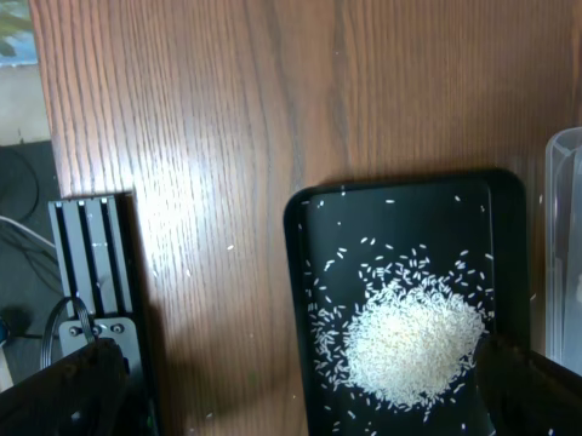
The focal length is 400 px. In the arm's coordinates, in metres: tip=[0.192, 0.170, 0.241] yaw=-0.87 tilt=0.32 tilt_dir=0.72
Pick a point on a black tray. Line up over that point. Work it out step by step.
Black tray: at (475, 222)
Where the gripper would land: (296, 217)
Gap right in the image ≈ 0.156 m
Gap up in the image ≈ -0.002 m
Image right, in the arm's axes = (cos(yaw), sin(yaw)) = (cos(-0.87), sin(-0.87)) = (0.645, -0.764)
Image up, in the arm's axes = (-sin(yaw), cos(yaw)) = (0.764, 0.645)
Move = gap right × image right + gap up × image up = 0.156 × (0.645, -0.764) + (-0.002) × (0.764, 0.645) = (0.099, -0.120) m
Target = tip + move = (0.192, 0.170) + (0.099, -0.120) = (0.291, 0.050) m
Distance to move = √(0.099² + (-0.120)²) = 0.156 m
Lined up to begin with (within 0.02 m)? 0.156 ≥ 0.02, so no
